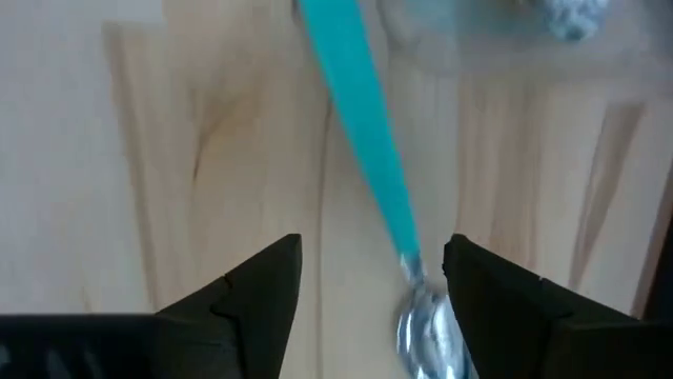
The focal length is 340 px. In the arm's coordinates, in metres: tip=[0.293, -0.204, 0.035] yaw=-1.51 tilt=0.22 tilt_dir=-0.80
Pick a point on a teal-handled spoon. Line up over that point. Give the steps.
Teal-handled spoon: pixel (368, 158)
Where the gripper would land: (348, 215)
Error right in the picture ≈ 0.008 m
Error up in the picture ≈ 0.026 m
Picture right, in the arm's axes = (cos(yaw), sin(yaw)) = (cos(-1.51), sin(-1.51)) = (0.061, -0.998)
Picture up, in the arm's axes = (-sin(yaw), cos(yaw)) = (0.998, 0.061)
Move = error right × picture right + error up × picture up = 0.008 × (0.061, -0.998) + 0.026 × (0.998, 0.061) = (0.026, -0.006) m
New position = tip + move = (0.293, -0.204) + (0.026, -0.006) = (0.319, -0.210) m
Distance to move = √(0.026² + (-0.006)²) = 0.027 m
Lined up before moving (within 0.02 m)? 0.027 ≥ 0.02, so no
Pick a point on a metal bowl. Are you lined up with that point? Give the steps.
Metal bowl: pixel (426, 326)
Where the gripper would land: (348, 215)
Error right in the picture ≈ 0.033 m
Error up in the picture ≈ -0.049 m
Picture right, in the arm's axes = (cos(yaw), sin(yaw)) = (cos(-1.51), sin(-1.51)) = (0.061, -0.998)
Picture up, in the arm's axes = (-sin(yaw), cos(yaw)) = (0.998, 0.061)
Move = error right × picture right + error up × picture up = 0.033 × (0.061, -0.998) + (-0.049) × (0.998, 0.061) = (-0.047, -0.036) m
New position = tip + move = (0.293, -0.204) + (-0.047, -0.036) = (0.246, -0.240) m
Distance to move = √((-0.047)² + (-0.036)²) = 0.059 m
Lined up (within 0.02 m)? 0.059 ≥ 0.02, so no
